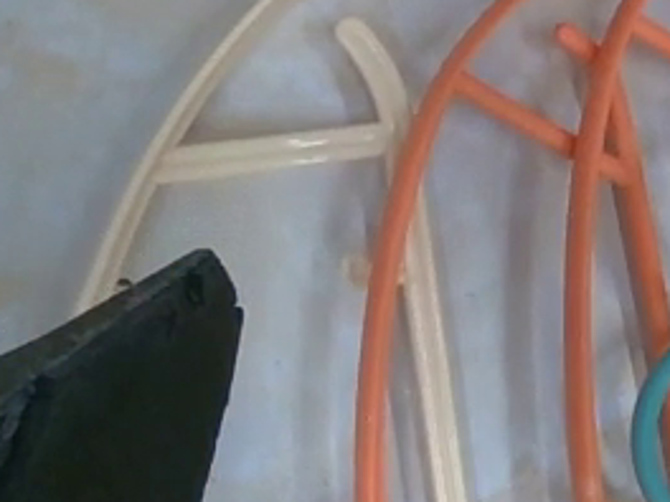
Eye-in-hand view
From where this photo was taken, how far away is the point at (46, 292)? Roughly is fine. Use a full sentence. The camera's distance to the point at (46, 292) comes out to 29cm.
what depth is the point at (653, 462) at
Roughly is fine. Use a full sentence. Looking through the camera, the point at (653, 462) is about 28cm away.
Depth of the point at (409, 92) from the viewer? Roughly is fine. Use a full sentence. Along the camera's viewing axis, the point at (409, 92) is 30cm out.
